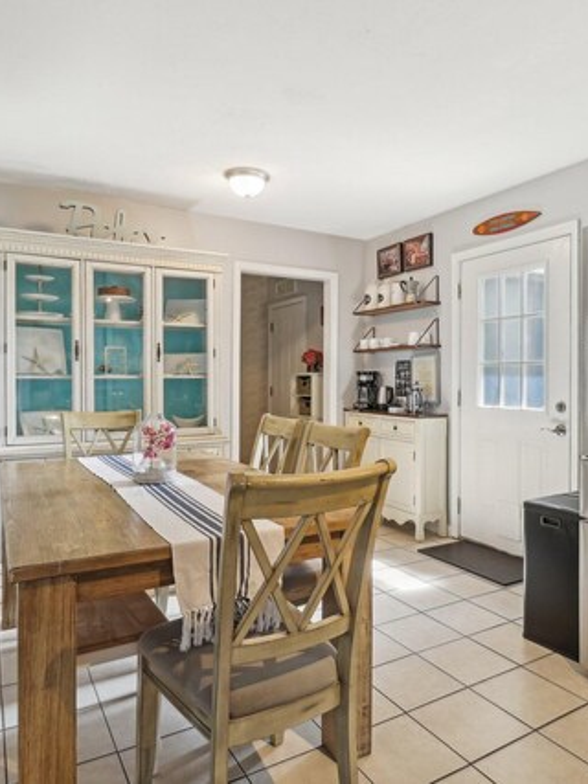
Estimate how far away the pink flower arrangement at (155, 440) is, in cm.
224.4
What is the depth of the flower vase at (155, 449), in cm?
224.4
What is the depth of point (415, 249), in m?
4.543
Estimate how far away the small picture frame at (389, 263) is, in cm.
484.4
